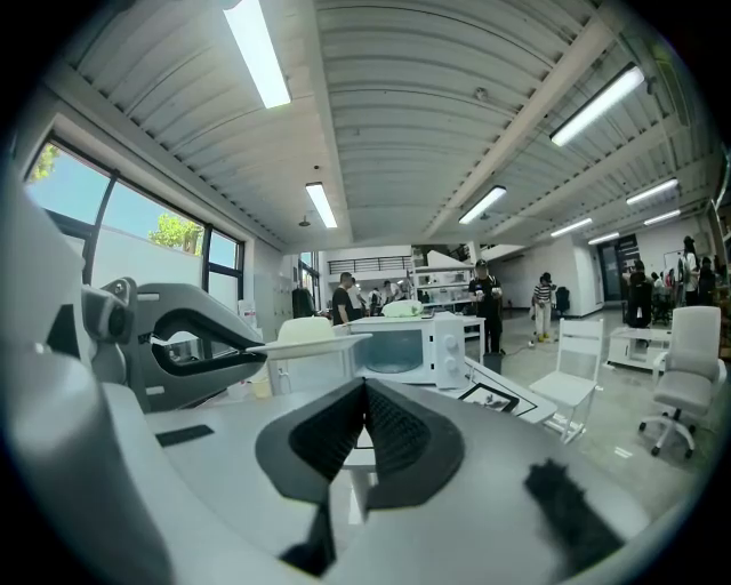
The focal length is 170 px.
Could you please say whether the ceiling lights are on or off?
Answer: Switched on
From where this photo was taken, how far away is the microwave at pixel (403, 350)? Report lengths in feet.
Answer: 2.0
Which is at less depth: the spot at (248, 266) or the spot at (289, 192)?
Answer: spot at (289, 192)
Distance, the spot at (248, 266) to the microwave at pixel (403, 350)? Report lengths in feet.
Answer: 11.1
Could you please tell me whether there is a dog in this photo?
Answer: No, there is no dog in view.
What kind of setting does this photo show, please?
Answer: A large indoor workspace
